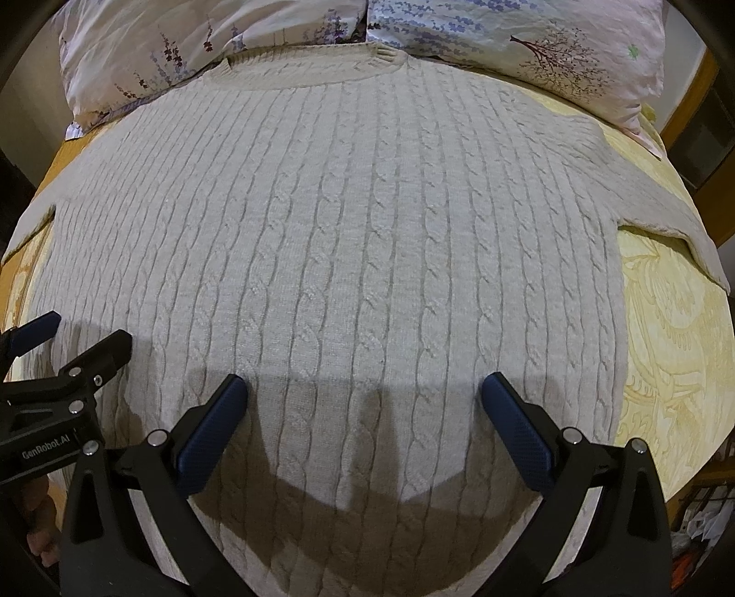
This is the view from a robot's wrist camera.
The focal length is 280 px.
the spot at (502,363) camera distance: 4.7 in
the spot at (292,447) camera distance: 4.2 in
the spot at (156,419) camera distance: 4.2 in
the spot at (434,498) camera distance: 3.8 in
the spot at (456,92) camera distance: 7.6 in
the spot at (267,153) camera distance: 6.4 in
